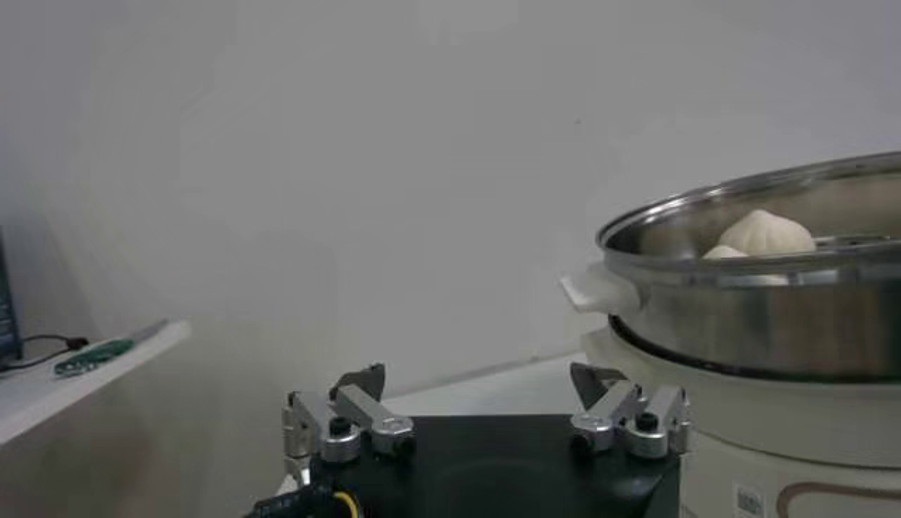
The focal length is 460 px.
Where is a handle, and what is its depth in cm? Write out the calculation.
Position in the image: (599, 290)
Edge pixels: (573, 305), (627, 281)
Apparent size = √((627 − 573)² + (305 − 281)²) = 59 px
Actual size ≈ 4.2 cm
Depth = focal length × actual size ÷ apparent size = 460 × 4.2 ÷ 59 = 32.7 cm
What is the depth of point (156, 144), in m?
0.664
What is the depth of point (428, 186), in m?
0.660
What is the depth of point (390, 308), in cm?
70.1
